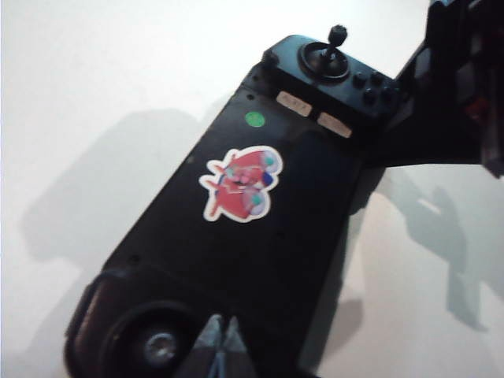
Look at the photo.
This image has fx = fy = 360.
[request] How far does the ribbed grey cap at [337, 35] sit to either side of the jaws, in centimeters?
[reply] It's 5 centimeters to the right.
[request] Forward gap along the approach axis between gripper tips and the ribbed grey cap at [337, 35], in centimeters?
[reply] 14 centimeters in the pointing direction.
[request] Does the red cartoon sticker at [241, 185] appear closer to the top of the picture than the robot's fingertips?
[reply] Yes.
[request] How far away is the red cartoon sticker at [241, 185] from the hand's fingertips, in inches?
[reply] Distance is 3 inches.
